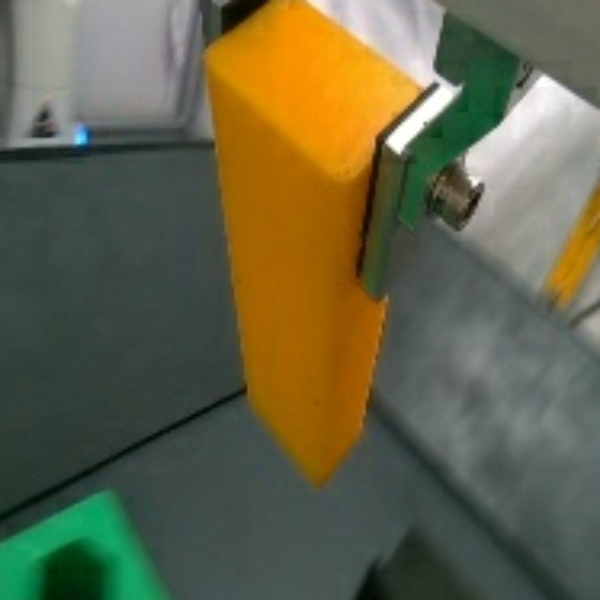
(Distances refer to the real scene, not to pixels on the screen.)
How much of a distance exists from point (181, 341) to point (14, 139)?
27.0cm

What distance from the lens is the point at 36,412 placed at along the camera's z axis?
402 millimetres

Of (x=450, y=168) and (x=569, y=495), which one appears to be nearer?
(x=450, y=168)

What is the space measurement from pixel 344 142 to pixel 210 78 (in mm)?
40

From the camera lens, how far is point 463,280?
0.663 metres

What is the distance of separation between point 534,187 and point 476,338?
0.198 metres

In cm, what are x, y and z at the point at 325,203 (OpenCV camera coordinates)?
(0.6, -1.6, 11.4)

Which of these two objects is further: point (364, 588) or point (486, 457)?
point (486, 457)

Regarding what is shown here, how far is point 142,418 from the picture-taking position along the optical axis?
1.551 feet

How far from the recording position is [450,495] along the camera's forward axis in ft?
1.926

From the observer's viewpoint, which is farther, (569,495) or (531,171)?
(531,171)

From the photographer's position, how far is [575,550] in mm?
541

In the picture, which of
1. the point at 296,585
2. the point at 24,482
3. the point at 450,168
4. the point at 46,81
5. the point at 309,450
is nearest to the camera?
the point at 450,168

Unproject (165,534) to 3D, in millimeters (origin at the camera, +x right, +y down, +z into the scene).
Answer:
(-115, 150, 425)

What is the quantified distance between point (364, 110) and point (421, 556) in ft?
1.398

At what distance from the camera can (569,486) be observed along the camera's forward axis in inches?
22.10

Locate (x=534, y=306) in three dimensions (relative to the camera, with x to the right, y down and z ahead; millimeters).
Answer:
(291, 6, 636)

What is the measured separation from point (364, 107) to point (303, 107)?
1.4cm

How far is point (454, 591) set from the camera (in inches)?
17.98

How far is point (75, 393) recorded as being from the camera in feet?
1.400

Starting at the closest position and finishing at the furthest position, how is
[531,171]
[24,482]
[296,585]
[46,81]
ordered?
[24,482]
[296,585]
[46,81]
[531,171]

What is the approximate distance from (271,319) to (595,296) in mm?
661

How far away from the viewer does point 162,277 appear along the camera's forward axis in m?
0.499
